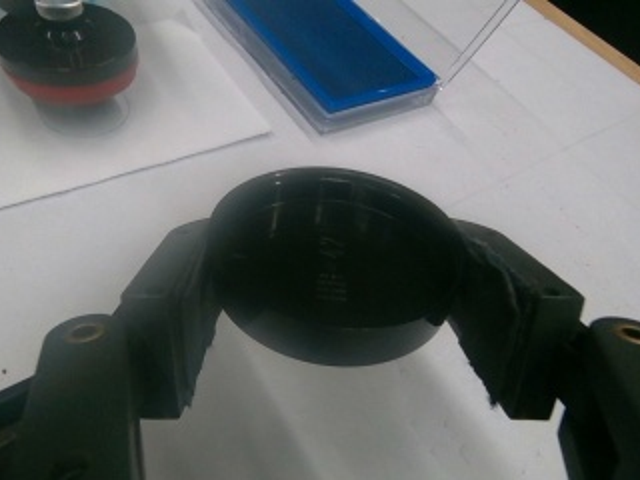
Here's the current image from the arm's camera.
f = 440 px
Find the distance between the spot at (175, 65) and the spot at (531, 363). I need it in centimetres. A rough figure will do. Around 22 centimetres.
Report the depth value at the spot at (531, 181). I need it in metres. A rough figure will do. Its depth is about 0.25 metres.
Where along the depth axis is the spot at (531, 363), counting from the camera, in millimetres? It's 74 millimetres away.
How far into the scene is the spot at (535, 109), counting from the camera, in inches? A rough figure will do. It's roughly 12 inches from the lens.
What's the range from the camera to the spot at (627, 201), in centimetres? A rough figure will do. About 27 centimetres from the camera.
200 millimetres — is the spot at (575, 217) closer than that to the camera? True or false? False
